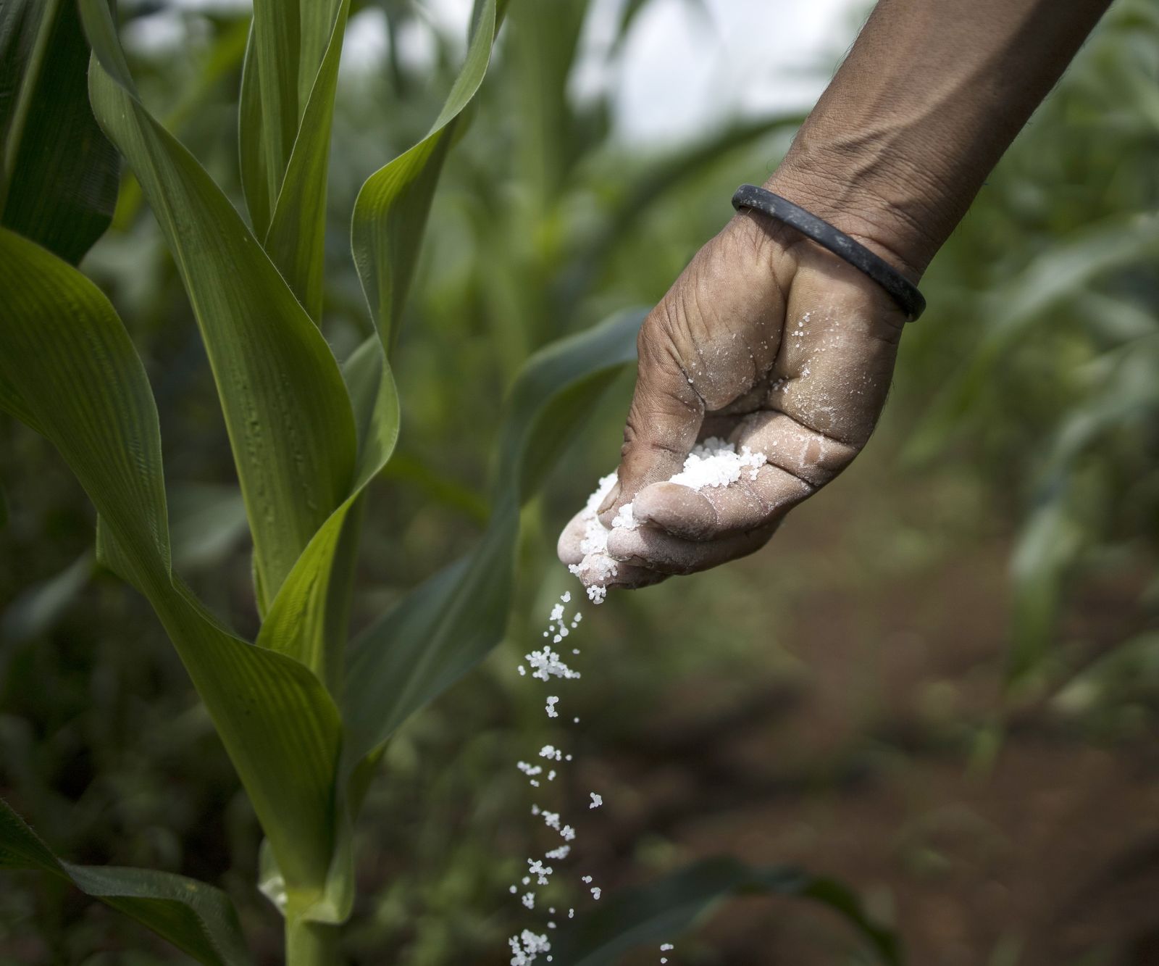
Prompt: is the camera less than 20cm away from the black bracelet located at 834,245
Response: no

Prompt: Along the viewing direction, how far away is point 97,414? In cm, please.
Response: 41.8

Prompt: Please report the distance between the lens and point 208,635. In cm, please.
Response: 43.7

Prompt: depth from camera for point 2,98
In cm, please.
Response: 45.0

Prompt: What depth would a depth sensor at the camera report for point 253,414? In cm, please.
Response: 45.1

Prompt: In three-dimensional space, how far apart are the black bracelet located at 834,245 and point 97,414? In cm, please.
Response: 24.4

